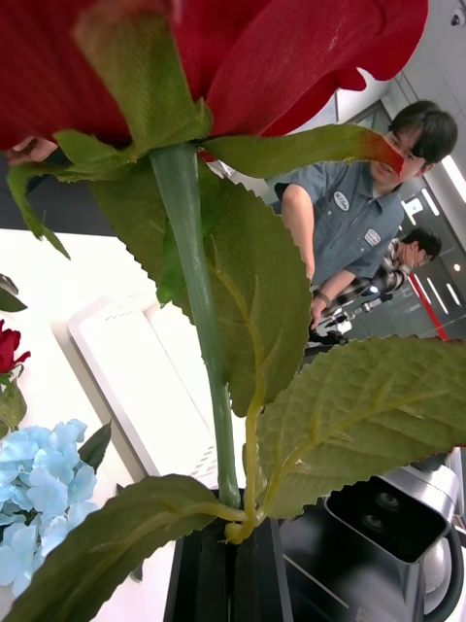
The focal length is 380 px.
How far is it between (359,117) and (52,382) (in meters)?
5.67

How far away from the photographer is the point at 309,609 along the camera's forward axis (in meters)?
0.15

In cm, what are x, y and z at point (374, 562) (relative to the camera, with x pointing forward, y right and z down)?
(17.2, 6.5, 11.5)

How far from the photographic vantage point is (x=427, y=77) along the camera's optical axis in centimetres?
380.2

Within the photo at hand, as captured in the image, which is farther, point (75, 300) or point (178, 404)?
point (178, 404)

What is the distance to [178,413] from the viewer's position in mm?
774

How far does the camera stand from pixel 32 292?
0.61m

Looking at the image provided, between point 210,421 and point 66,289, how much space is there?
1.330 ft

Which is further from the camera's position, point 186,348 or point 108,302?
point 186,348

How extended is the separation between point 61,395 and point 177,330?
0.32m

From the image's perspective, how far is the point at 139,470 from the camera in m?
0.62

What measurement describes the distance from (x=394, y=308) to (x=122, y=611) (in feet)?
16.75

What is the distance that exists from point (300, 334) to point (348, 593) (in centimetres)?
13.8

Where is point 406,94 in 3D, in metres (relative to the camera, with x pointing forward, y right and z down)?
(4.440, 2.066, -2.553)

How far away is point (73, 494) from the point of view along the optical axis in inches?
14.61

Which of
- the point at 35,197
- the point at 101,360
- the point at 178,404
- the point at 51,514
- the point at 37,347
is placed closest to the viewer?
the point at 51,514

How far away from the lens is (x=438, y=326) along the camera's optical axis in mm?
4934

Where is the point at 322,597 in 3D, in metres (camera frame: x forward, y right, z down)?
(0.157, 0.038, 0.120)

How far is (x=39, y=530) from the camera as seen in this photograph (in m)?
0.36

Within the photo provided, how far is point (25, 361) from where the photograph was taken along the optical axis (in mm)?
536

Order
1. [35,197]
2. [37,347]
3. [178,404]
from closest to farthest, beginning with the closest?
[37,347] < [178,404] < [35,197]

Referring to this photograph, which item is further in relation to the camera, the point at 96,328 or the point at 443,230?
the point at 443,230

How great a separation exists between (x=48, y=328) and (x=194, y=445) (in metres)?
0.37
